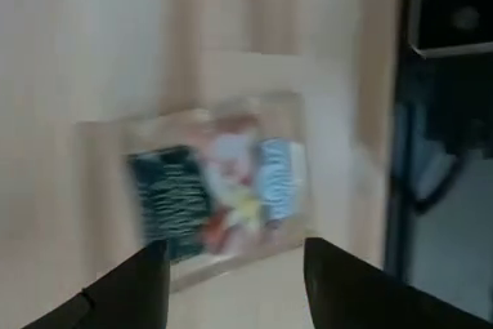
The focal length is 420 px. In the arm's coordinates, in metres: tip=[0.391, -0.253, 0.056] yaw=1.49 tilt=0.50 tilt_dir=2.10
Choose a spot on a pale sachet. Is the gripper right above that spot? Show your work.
Pale sachet: pixel (215, 192)
Going straight down, the gripper lands at: (170, 228)
Error right in the picture ≈ 0.019 m
Error up in the picture ≈ 0.014 m
Picture right, in the arm's axes = (cos(yaw), sin(yaw)) = (cos(1.49), sin(1.49)) = (0.081, 0.997)
Picture up, in the arm's axes = (-sin(yaw), cos(yaw)) = (-0.997, 0.081)
Move = error right * picture right + error up * picture up = 0.019 * (0.081, 0.997) + 0.014 * (-0.997, 0.081) = (-0.012, 0.020) m
Goal = tip + move = (0.391, -0.253) + (-0.012, 0.020) = (0.379, -0.233) m
Distance to move = sqrt((-0.012)^2 + 0.020^2) = 0.023 m
Lined up (within 0.02 m)? 0.023 >= 0.02, so no
